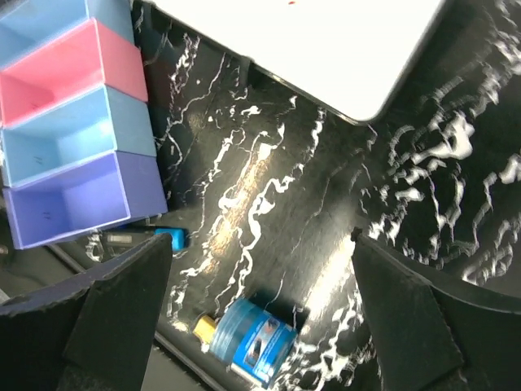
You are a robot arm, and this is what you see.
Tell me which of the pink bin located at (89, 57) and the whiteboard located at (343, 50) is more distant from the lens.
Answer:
The pink bin is further away.
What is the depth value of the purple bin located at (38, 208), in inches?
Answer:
Close to 15.9 in.
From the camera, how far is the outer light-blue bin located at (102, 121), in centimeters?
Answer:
Somewhere near 42.4 cm.
